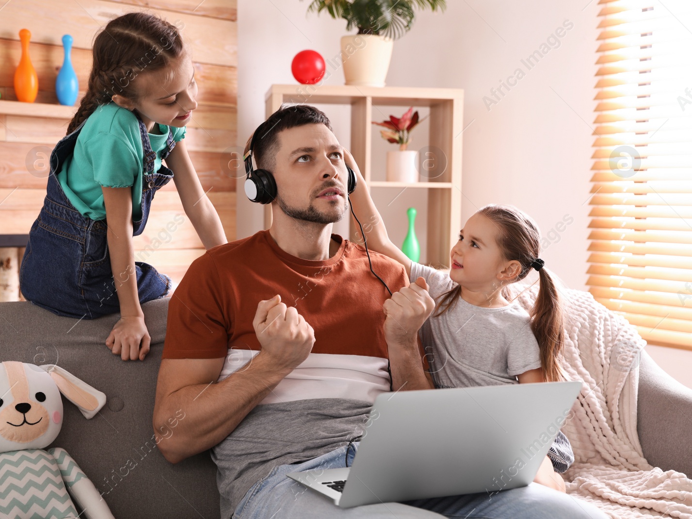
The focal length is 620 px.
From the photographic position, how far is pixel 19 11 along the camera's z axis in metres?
2.42

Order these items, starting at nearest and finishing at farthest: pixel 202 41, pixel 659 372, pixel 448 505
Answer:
1. pixel 448 505
2. pixel 659 372
3. pixel 202 41

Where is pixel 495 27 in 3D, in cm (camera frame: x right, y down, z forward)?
(69, -106, 286)

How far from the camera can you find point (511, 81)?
2.79 meters

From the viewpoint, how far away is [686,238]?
227 cm

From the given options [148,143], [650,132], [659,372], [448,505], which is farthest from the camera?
[650,132]

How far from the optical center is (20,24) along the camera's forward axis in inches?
95.5

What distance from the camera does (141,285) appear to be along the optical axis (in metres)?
1.50

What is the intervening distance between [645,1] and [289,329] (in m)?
2.07

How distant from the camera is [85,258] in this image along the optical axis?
1.36 meters

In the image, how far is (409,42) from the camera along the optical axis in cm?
313

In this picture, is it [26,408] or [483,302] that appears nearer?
[26,408]

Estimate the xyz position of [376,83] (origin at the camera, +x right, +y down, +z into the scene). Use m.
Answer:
(0.13, -0.77, 2.73)

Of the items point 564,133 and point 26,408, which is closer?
point 26,408

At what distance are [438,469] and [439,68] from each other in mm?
2496

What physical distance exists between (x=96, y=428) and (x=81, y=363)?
0.14 m

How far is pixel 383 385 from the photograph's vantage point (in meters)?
1.34

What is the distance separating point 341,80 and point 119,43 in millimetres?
1804

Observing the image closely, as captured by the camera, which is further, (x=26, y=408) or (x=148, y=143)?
(x=148, y=143)

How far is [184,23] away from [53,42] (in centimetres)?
55

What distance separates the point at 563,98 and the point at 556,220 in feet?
1.68

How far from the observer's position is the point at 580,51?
2.56 metres

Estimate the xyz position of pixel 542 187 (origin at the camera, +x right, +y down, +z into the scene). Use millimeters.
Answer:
(849, -313, 2693)
